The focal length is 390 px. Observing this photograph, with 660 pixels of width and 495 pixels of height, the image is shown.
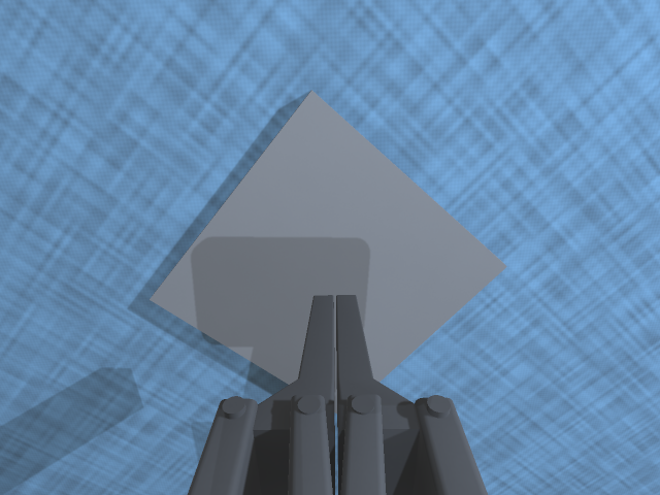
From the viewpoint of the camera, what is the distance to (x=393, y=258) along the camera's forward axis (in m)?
0.16

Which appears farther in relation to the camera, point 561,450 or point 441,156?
point 561,450

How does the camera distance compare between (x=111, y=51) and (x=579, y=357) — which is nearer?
(x=111, y=51)

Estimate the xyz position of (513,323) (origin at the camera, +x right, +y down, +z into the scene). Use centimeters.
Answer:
(8.6, 3.6, 18.5)

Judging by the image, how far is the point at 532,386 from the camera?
202mm

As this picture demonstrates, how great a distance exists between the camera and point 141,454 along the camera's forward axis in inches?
8.17

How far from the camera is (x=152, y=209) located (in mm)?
156

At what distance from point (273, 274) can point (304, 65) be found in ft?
0.26

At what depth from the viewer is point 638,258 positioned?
17.5 centimetres

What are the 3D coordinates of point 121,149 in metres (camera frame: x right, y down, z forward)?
(-0.077, -0.037, 0.146)

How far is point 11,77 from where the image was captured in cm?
13.5

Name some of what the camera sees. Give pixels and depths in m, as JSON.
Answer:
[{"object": "tile", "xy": [325, 243], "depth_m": 0.158}]

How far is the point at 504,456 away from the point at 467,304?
10.6 centimetres

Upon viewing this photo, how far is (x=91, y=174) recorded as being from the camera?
0.15m

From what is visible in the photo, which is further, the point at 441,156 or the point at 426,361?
the point at 426,361

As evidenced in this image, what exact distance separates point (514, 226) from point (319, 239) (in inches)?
3.25

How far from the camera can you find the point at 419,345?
0.18 meters

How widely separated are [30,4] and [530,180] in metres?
0.19
